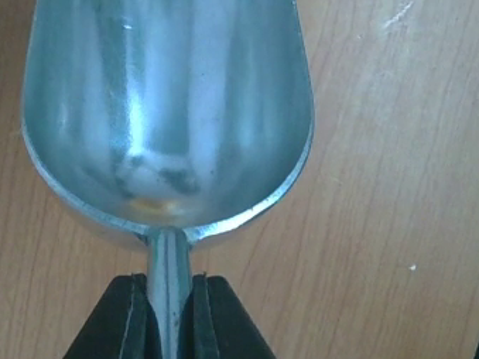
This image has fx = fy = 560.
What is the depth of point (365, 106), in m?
0.241
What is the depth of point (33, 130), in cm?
10.7
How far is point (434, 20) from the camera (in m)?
0.236
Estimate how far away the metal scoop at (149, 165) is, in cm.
10.7
